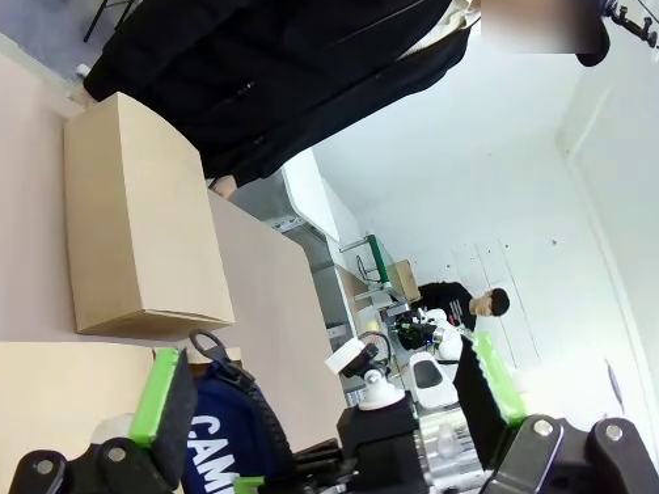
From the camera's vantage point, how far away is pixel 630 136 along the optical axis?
8.858ft

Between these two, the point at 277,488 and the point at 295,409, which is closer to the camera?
the point at 277,488

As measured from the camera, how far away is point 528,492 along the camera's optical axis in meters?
0.076

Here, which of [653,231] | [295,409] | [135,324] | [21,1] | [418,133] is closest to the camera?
[135,324]

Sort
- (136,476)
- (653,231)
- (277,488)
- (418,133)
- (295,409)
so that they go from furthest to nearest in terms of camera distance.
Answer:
1. (418,133)
2. (653,231)
3. (295,409)
4. (277,488)
5. (136,476)

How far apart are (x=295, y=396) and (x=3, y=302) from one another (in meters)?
0.652

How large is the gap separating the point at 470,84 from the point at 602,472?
129.05 inches

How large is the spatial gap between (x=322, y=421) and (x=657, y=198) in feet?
9.003

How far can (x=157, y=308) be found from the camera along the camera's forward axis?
15.94 inches

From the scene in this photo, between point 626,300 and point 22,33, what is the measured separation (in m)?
4.033

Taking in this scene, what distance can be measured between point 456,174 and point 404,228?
2.127 feet

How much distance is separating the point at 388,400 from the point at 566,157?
3.925 meters

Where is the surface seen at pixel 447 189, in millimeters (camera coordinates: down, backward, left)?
(-475, -3880, -988)

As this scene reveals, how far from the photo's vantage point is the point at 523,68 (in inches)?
116.34

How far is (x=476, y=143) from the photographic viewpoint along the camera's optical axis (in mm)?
3567

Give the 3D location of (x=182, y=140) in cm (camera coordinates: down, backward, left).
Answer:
(-13.3, -56.9, 18.4)

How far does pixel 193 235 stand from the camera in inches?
20.58

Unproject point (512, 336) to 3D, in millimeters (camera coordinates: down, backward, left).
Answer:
(666, -3331, -1367)

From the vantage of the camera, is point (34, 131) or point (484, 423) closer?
point (484, 423)

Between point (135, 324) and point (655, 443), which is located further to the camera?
point (655, 443)

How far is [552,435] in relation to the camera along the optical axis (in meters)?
0.091

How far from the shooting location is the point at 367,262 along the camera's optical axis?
2.707 metres

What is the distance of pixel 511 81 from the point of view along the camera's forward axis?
3.058m
